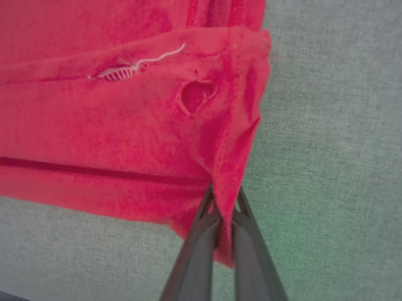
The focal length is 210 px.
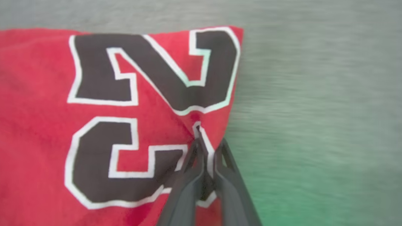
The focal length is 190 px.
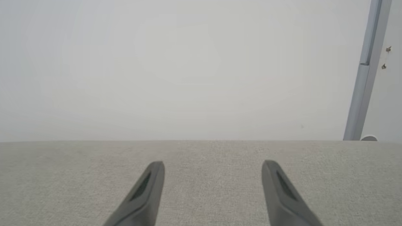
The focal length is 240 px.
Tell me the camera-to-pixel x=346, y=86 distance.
545 mm.
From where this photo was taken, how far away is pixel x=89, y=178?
350 mm.
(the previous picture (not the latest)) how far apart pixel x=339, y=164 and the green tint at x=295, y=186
24 mm.
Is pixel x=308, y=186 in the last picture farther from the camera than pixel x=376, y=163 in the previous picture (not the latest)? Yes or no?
Yes.
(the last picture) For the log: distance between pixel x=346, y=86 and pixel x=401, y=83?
166 mm.
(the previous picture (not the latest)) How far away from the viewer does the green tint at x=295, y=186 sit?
95 mm.
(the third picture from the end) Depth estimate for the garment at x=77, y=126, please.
114 mm.
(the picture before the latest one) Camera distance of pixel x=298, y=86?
96 mm.
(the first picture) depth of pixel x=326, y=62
99 mm.
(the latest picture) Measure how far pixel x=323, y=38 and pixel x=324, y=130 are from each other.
225 mm.
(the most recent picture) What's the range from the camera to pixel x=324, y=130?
595 mm.
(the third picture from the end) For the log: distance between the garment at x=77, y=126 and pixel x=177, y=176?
59 mm.
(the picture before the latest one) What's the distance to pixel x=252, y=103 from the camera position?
99 mm.
